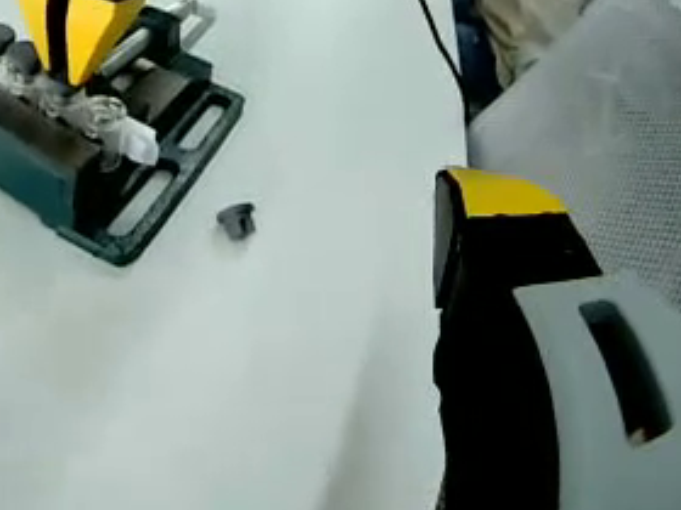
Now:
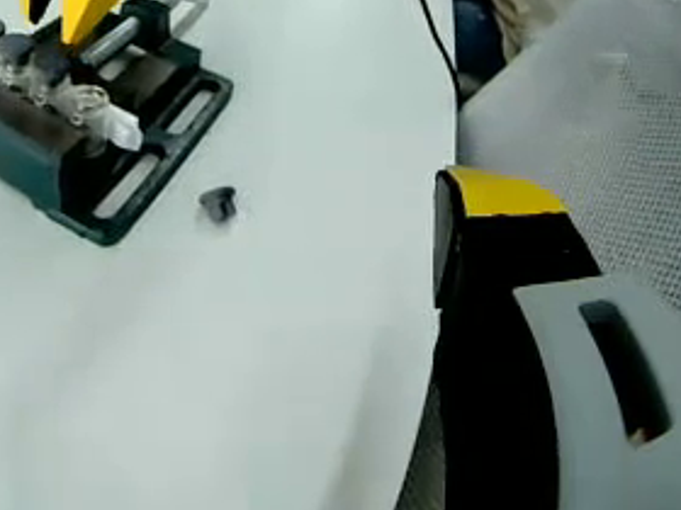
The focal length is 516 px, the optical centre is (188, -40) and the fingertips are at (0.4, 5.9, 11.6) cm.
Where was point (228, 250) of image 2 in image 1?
[242, 267]
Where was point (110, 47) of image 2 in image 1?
[121, 58]
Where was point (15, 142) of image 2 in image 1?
[25, 153]
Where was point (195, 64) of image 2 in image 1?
[206, 78]
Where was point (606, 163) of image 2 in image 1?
[619, 171]
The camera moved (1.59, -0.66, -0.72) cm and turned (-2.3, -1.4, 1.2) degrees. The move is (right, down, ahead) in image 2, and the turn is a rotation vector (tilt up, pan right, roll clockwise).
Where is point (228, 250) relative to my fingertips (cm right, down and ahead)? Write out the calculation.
In image 1: (242, 267)
Lens distortion: too large to triangulate
Depth by eye ≈ 21.7 cm
Right of the camera ≈ 1.9 cm
Down from the camera ≈ 13.9 cm
Offset = (right, down, depth) − fingertips = (1.9, 13.9, 21.7) − (0.4, 5.9, 11.6) = (1.5, 8.0, 10.1) cm
Between the fingers? no
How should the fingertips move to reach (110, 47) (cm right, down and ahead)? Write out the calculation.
In image 1: (121, 58)
Lens distortion: small
With the camera's turn undone = (121, 58) rotated by (2.3, 1.4, -1.2) degrees = (136, 38)
Shift in x = 136 − 110 = 26 px
Pixels from centre = 136 − 188 = -52 px
Depth = (focal length × move right − pixels from centre × move ahead) ÷ shift = (516 × 1.59 − (-52) × (-0.72)) ÷ 26 = (820.44 − 37.44) ÷ 26 = 783 ÷ 26 = 30.1 cm
Right of the camera = (x − centre x) × depth ÷ focal length = (110 − 188) × 30.1 ÷ 516 = -4.6 cm
Down from the camera = (y − centre y) × depth ÷ focal length = (47 − (-40)) × 30.1 ÷ 516 = 5.1 cm
Offset = (right, down, depth) − fingertips = (-4.6, 5.1, 30.1) − (0.4, 5.9, 11.6) = (-5.0, -0.8, 18.5) cm
Between the fingers? no
